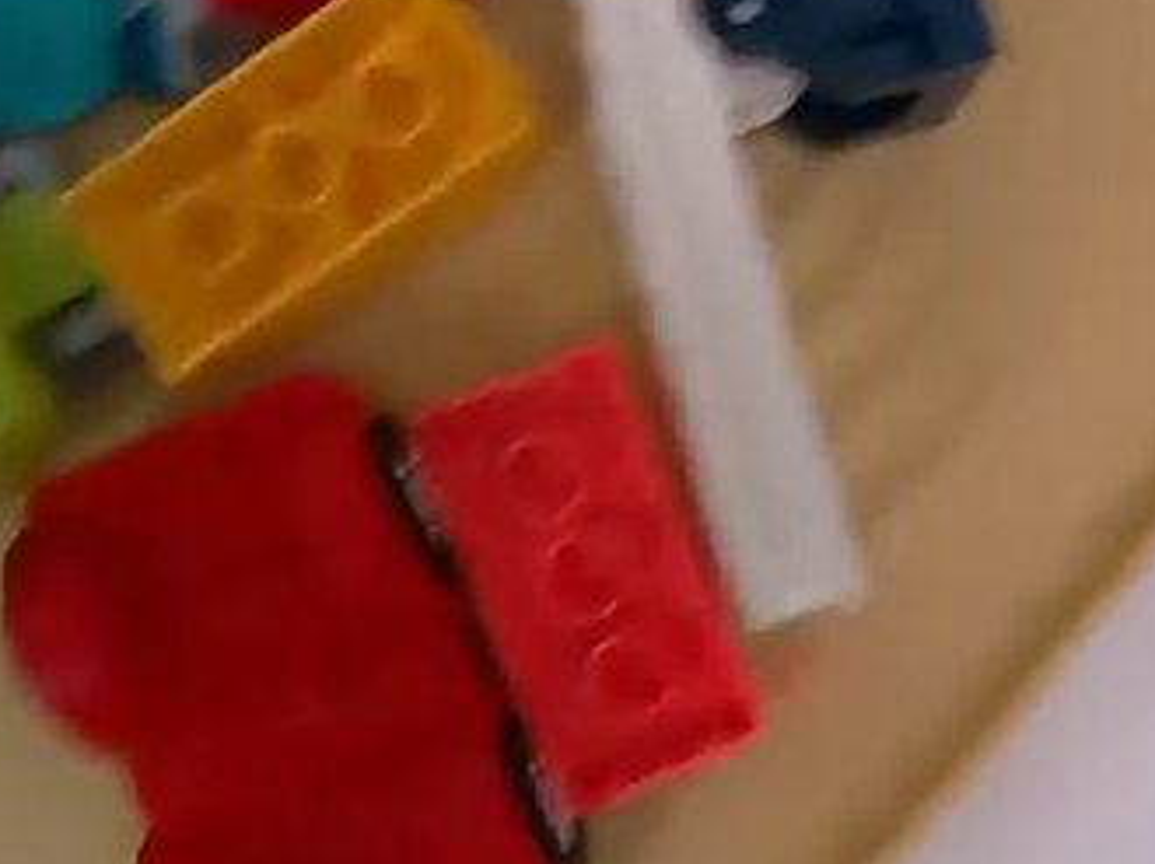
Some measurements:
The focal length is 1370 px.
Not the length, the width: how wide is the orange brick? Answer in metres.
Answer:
0.034 m or so.
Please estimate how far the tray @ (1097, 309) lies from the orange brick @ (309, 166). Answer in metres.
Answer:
They're about 0.120 m apart.
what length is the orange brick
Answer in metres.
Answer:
0.065 m or so.
